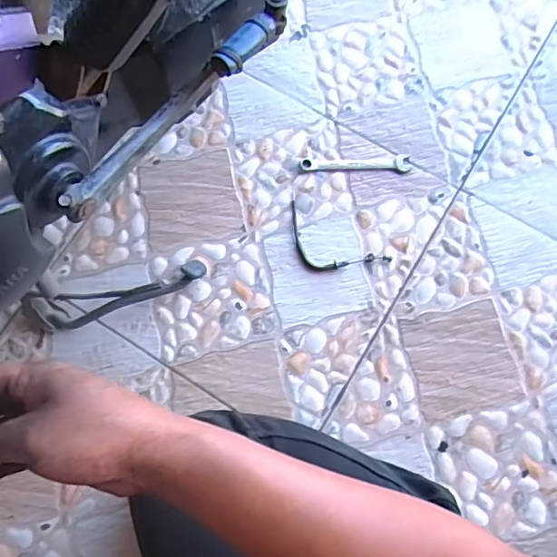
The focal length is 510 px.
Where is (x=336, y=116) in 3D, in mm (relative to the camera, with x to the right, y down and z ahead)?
(81, -228, 716)

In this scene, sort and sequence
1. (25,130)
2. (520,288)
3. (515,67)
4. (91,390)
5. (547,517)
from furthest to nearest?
(515,67) > (520,288) > (547,517) > (25,130) > (91,390)

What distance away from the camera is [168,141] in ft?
2.32

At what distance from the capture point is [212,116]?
28.31 inches

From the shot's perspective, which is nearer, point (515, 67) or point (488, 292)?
point (488, 292)

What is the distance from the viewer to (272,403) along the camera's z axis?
0.62 metres

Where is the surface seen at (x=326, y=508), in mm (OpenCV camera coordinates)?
(28, 135, 299)

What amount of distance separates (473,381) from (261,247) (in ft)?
1.03

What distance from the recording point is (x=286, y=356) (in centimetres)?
63.2

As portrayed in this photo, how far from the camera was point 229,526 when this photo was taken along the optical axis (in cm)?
30.4

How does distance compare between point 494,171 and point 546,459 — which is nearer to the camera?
point 546,459

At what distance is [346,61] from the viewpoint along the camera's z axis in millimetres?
738

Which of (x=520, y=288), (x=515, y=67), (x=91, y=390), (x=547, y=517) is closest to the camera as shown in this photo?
(x=91, y=390)

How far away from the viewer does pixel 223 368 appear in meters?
0.63

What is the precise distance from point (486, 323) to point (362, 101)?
34.9 centimetres

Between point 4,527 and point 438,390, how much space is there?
1.749 feet

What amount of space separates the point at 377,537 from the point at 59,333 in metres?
0.49

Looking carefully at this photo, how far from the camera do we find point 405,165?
696 millimetres

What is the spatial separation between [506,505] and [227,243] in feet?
1.51

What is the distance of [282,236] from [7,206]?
38.8 centimetres

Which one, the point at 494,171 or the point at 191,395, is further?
the point at 494,171

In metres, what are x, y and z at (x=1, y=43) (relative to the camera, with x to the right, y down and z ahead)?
(-0.134, -0.114, 0.246)

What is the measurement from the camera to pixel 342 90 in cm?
72.5
